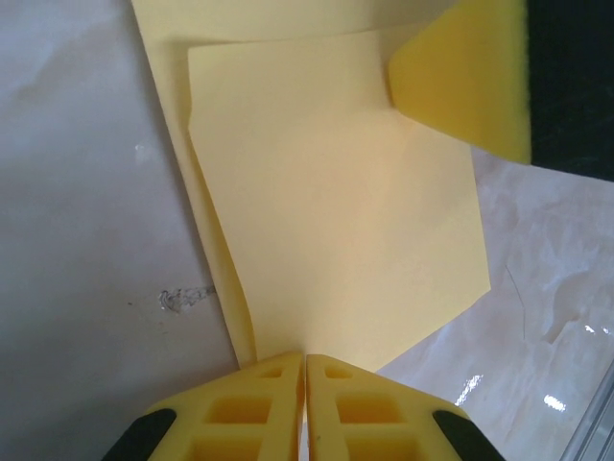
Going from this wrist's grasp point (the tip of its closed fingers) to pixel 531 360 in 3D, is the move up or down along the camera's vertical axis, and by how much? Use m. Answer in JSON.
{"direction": "down", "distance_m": 0.021}

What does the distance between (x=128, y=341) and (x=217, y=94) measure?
0.05 meters

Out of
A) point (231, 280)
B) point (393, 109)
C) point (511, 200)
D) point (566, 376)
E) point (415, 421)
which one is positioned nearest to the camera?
point (415, 421)

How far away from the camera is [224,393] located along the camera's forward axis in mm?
70

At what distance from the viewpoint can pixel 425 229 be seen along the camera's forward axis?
0.12 meters

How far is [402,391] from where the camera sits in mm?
71

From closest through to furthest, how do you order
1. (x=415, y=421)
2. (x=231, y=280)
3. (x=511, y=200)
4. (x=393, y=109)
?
(x=415, y=421) → (x=231, y=280) → (x=393, y=109) → (x=511, y=200)

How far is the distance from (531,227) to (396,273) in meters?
0.08

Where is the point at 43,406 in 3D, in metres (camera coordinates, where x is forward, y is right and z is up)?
(0.066, -0.045, -0.030)

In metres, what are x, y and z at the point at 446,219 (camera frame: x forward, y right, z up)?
(0.121, 0.047, 0.005)

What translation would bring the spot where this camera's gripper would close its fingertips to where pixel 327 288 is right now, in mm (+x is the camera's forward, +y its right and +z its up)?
(4, 6, 20)

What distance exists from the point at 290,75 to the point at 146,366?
2.71 inches

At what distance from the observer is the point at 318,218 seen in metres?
0.09

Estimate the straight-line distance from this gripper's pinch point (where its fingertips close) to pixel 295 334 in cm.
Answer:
1.0

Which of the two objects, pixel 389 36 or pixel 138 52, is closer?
pixel 138 52

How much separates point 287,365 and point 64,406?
0.139 feet

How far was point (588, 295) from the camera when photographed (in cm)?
19.0

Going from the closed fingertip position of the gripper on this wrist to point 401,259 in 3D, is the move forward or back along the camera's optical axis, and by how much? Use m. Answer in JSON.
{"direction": "forward", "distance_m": 0.018}

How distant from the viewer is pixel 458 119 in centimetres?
7.6

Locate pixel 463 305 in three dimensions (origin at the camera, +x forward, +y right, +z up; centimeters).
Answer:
(13.1, 5.7, -2.5)

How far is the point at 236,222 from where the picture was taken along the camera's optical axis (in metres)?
0.08

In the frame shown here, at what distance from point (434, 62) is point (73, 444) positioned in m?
0.10

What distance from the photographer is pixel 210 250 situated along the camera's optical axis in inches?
3.12

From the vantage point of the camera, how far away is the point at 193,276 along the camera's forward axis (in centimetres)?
7.8

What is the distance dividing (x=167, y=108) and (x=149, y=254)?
2.8 cm

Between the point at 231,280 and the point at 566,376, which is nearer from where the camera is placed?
the point at 231,280
